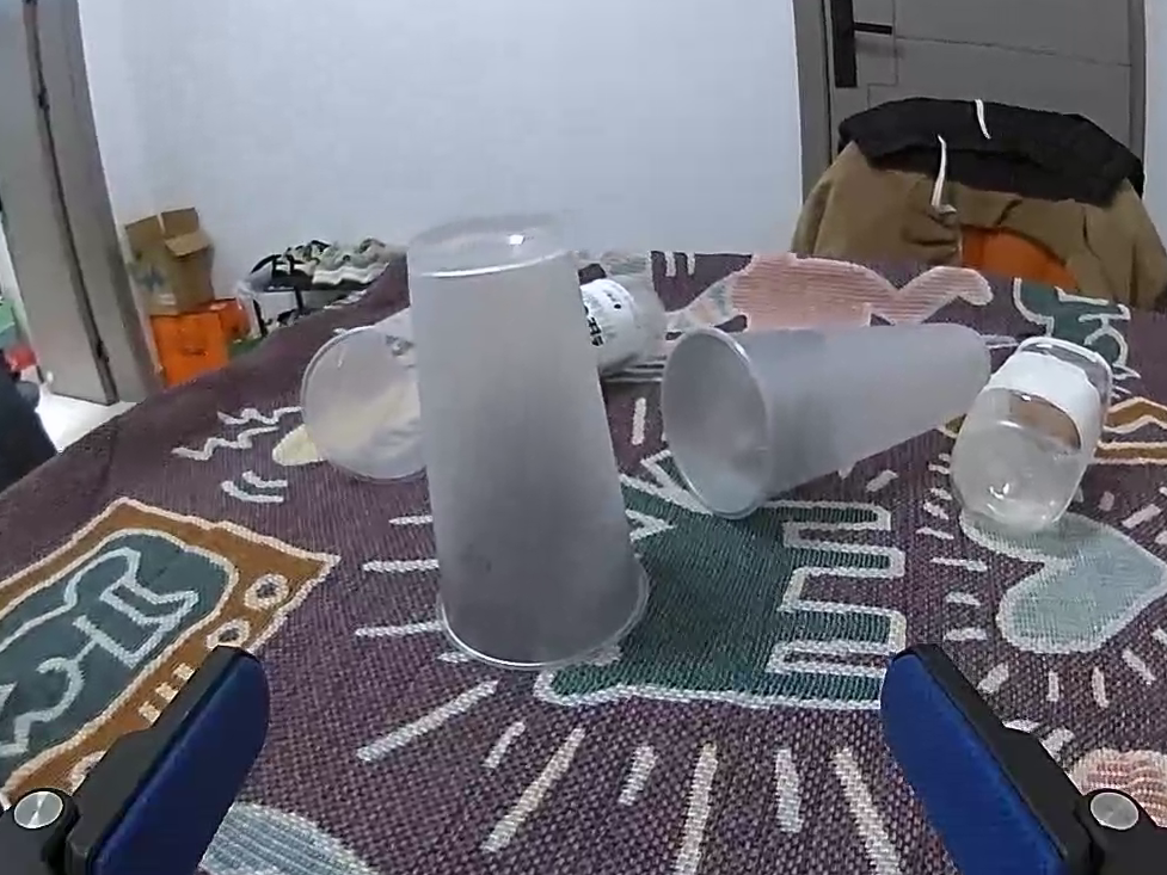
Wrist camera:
Q: Splitting the image with a vertical line between the brown coat and the frosted cup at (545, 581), is the frosted cup in the right or left part?
A: Left
Q: To get the brown coat sliding toward the frosted cup, which side of it do I hit, right or left, camera view?
A: Right
Q: If this photo were flipped upside down, would the brown coat appear above the frosted cup?
A: No
Q: In a camera coordinate system whose z axis points into the scene, would the frosted cup sit at a higher z than the brown coat?
A: No
